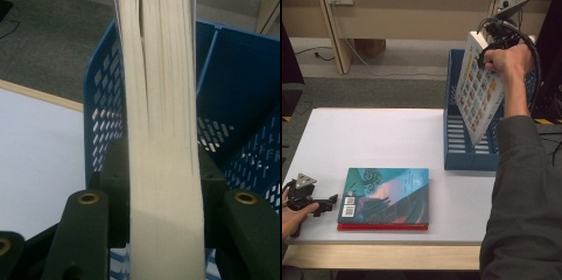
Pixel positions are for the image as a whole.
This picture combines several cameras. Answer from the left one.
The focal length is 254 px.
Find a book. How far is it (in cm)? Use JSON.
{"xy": [163, 134], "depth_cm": 7.8}
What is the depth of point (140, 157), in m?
0.077
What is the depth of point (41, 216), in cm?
40.8
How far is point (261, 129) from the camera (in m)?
0.271
